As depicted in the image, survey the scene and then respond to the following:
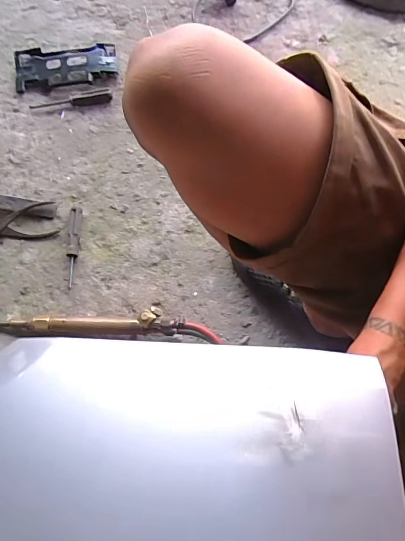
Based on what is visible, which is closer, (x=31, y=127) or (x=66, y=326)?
(x=66, y=326)

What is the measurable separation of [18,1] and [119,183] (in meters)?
0.545

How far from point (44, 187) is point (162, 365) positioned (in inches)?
23.15

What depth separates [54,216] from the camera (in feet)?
2.237

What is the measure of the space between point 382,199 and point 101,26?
815mm

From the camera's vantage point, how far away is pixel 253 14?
2.723ft

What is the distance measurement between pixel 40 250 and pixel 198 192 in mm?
464

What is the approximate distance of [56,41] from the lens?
0.809 m

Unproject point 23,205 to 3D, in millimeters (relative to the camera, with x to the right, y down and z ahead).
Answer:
(-321, -117, 671)

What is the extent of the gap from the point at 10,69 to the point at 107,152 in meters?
0.297

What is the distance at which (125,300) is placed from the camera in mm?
632

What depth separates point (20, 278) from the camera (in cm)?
65.0

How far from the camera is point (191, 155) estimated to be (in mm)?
272

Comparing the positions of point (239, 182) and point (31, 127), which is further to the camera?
point (31, 127)

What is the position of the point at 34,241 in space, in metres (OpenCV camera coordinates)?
(-0.301, -0.051, 0.668)

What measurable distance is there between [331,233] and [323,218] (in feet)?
0.056

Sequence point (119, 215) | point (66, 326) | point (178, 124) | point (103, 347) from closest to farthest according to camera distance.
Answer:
point (103, 347) → point (178, 124) → point (66, 326) → point (119, 215)

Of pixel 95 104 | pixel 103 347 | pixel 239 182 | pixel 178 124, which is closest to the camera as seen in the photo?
pixel 103 347

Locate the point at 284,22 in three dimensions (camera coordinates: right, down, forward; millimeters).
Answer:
(181, -545, 821)

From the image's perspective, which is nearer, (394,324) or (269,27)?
(394,324)

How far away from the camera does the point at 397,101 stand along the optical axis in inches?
30.12

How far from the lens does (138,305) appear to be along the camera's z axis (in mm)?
630

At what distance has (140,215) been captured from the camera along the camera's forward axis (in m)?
0.684
